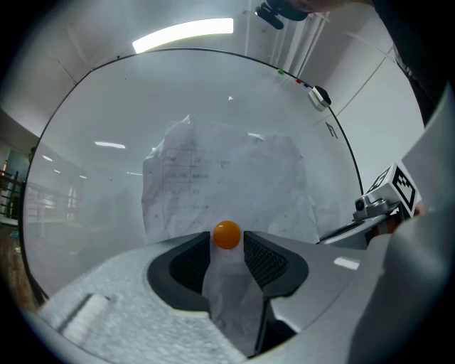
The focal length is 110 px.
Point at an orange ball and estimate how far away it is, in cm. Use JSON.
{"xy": [227, 234], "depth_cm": 10.4}
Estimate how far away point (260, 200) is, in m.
0.128
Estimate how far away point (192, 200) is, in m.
0.109
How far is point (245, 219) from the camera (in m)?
0.121
